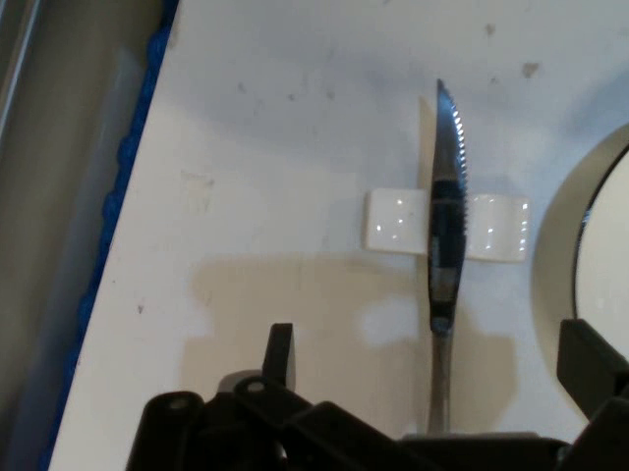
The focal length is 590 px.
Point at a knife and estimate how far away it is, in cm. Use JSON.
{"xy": [446, 226], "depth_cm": 27.7}
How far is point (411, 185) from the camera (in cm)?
30.0
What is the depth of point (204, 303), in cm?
31.7
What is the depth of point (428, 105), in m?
0.300
